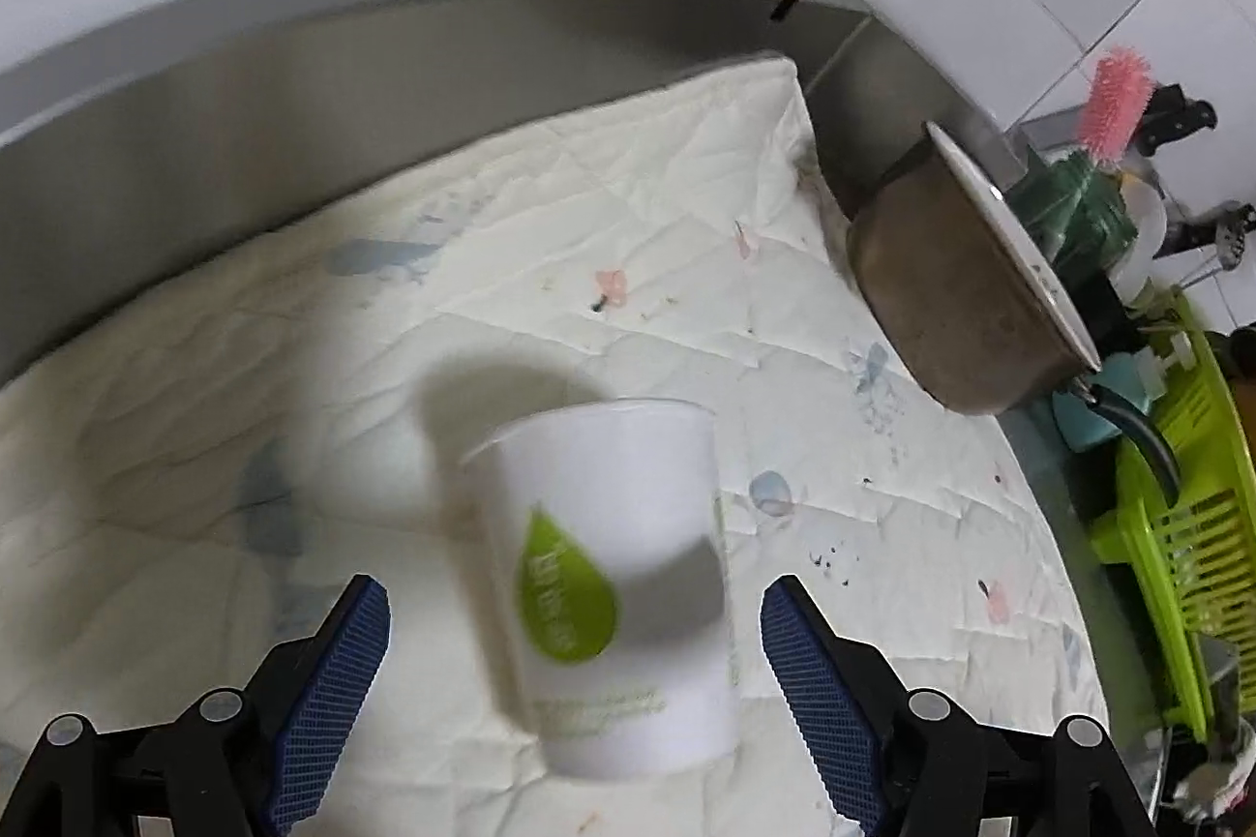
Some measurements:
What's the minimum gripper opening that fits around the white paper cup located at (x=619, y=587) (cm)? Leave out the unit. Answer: 5.5
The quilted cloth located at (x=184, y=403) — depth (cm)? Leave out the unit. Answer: 13.2
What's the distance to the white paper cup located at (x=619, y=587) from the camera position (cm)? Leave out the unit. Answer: 12.3
